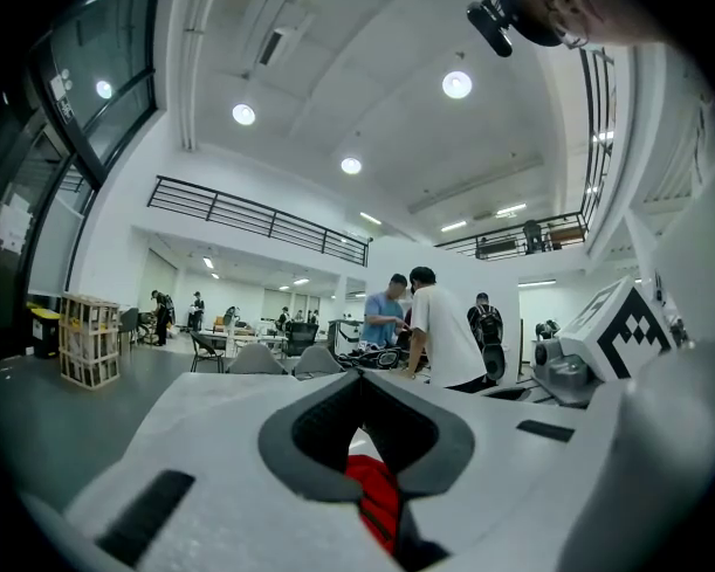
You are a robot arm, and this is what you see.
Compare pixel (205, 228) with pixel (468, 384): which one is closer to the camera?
Pixel (468, 384), it seems.
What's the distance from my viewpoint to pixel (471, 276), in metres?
Approximately 2.93 metres.
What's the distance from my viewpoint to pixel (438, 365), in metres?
The depth is 0.93 metres.
